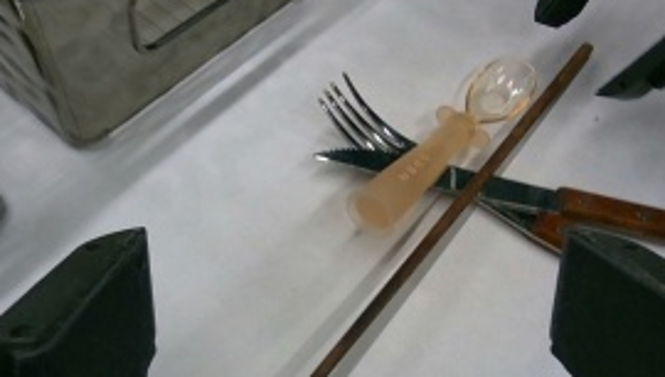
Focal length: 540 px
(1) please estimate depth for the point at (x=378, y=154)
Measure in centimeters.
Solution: 23.2 cm.
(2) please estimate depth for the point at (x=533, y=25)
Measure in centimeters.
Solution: 30.8 cm.
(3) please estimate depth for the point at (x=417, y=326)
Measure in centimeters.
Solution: 20.0 cm.
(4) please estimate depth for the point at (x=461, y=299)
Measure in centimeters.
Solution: 20.9 cm.
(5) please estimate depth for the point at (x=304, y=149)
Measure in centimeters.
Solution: 23.4 cm.
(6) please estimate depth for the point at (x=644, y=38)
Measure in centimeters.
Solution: 32.1 cm.
